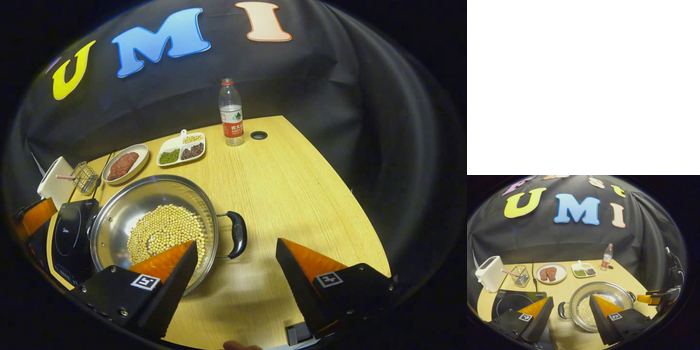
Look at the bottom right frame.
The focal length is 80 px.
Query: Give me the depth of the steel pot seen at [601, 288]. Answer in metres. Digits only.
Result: 0.344
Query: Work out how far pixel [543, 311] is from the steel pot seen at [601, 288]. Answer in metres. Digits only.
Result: 0.306
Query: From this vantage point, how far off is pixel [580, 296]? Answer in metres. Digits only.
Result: 0.297
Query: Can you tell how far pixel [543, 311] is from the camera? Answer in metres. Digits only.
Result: 0.081
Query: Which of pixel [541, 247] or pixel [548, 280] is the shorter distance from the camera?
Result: pixel [548, 280]
